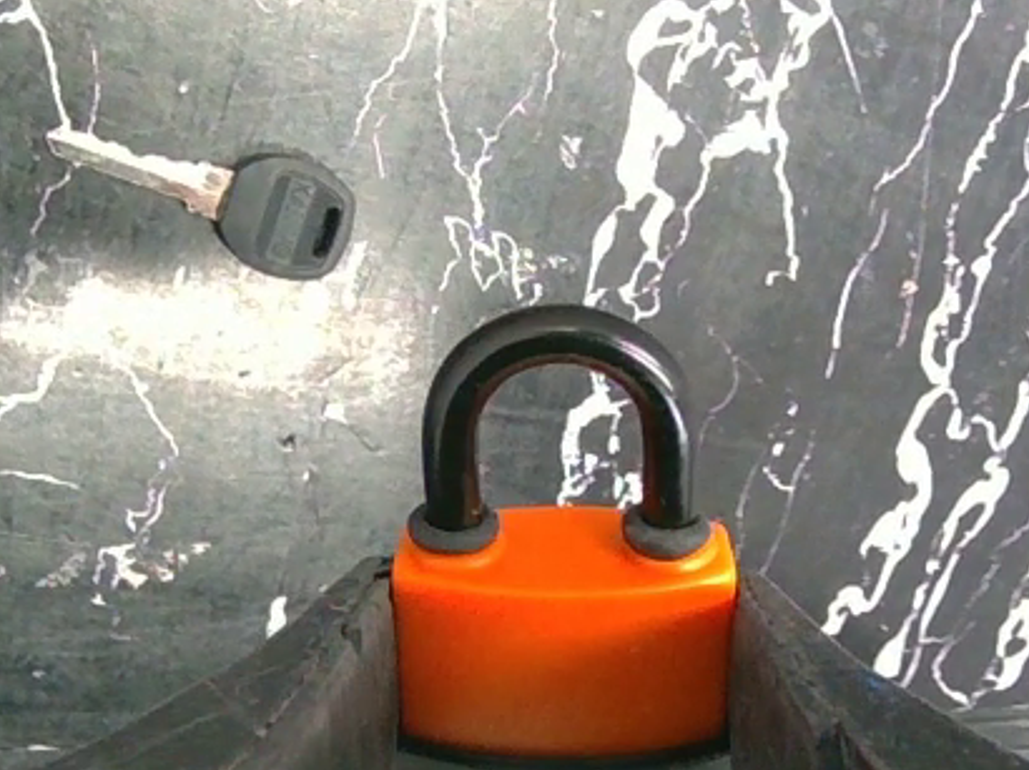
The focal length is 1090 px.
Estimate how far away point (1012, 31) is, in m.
0.323
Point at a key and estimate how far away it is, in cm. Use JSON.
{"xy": [277, 204], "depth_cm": 23.5}
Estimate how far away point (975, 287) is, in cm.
35.9
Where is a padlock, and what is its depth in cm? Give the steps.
Location: (558, 603)
Edge pixels: (392, 576), (736, 576)
Span in pixels = 736 - 392 = 344 px
True span ~ 4.1 cm
Depth = focal length * true span / span in pixels = 1090 * 4.1 / 344 = 13.0 cm
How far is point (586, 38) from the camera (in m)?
0.259
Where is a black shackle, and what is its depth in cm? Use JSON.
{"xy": [550, 334], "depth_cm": 11.9}
